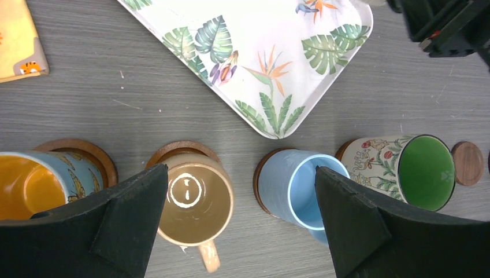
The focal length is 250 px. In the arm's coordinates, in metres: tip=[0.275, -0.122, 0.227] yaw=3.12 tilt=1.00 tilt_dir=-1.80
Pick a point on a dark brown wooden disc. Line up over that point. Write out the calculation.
Dark brown wooden disc: at (182, 147)
Where the gripper would land: (208, 168)
Offset right in the image ~ -0.021 m
Offset up in the image ~ 0.027 m
Image right, in the arm's axes = (cos(yaw), sin(yaw)) = (cos(3.12), sin(3.12)) = (-1.000, 0.022)
Image up, in the arm's axes = (-sin(yaw), cos(yaw)) = (-0.022, -1.000)
Move = offset right * image right + offset up * image up = -0.021 * (-1.000, 0.022) + 0.027 * (-0.022, -1.000) = (0.020, -0.027) m
Target = tip + move = (0.275, -0.122) + (0.020, -0.027) = (0.295, -0.149) m
Length of the move = sqrt(0.020**2 + (-0.027)**2) = 0.034 m
Already lined up (within 0.02 m)? 0.034 >= 0.02, so no
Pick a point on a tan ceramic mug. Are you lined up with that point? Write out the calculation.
Tan ceramic mug: at (198, 207)
Where the gripper would land: (208, 168)
Offset right in the image ~ -0.001 m
Offset up in the image ~ -0.049 m
Image right, in the arm's axes = (cos(yaw), sin(yaw)) = (cos(3.12), sin(3.12)) = (-1.000, 0.022)
Image up, in the arm's axes = (-sin(yaw), cos(yaw)) = (-0.022, -1.000)
Move = offset right * image right + offset up * image up = -0.001 * (-1.000, 0.022) + (-0.049) * (-0.022, -1.000) = (0.002, 0.049) m
Target = tip + move = (0.275, -0.122) + (0.002, 0.049) = (0.277, -0.073) m
Length of the move = sqrt(0.002**2 + 0.049**2) = 0.049 m
Lined up (within 0.02 m)? 0.049 >= 0.02, so no
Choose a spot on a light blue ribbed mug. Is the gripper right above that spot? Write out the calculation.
Light blue ribbed mug: at (285, 192)
Where the gripper would land: (208, 168)
Offset right in the image ~ 0.092 m
Offset up in the image ~ -0.028 m
Image right, in the arm's axes = (cos(yaw), sin(yaw)) = (cos(3.12), sin(3.12)) = (-1.000, 0.022)
Image up, in the arm's axes = (-sin(yaw), cos(yaw)) = (-0.022, -1.000)
Move = offset right * image right + offset up * image up = 0.092 * (-1.000, 0.022) + (-0.028) * (-0.022, -1.000) = (-0.091, 0.030) m
Target = tip + move = (0.275, -0.122) + (-0.091, 0.030) = (0.184, -0.092) m
Length of the move = sqrt((-0.091)**2 + 0.030**2) = 0.096 m
Lined up (within 0.02 m)? 0.096 >= 0.02, so no
